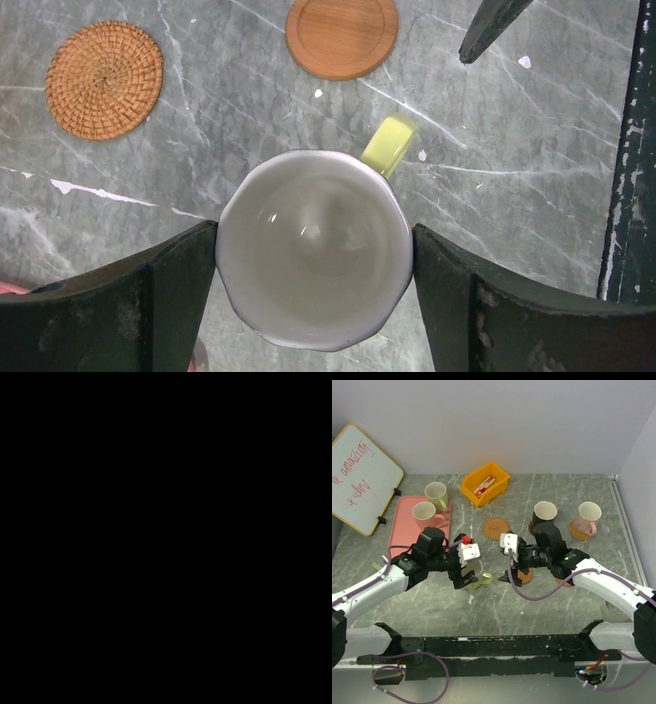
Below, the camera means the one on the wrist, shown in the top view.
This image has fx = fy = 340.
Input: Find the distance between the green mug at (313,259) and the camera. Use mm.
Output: The depth is 142 millimetres.
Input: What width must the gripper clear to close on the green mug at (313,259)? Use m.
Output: roughly 0.078 metres
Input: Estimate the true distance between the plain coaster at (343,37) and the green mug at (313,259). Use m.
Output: My estimate is 0.194 metres.
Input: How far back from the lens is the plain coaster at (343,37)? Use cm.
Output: It's roughly 26.4 centimetres from the lens.
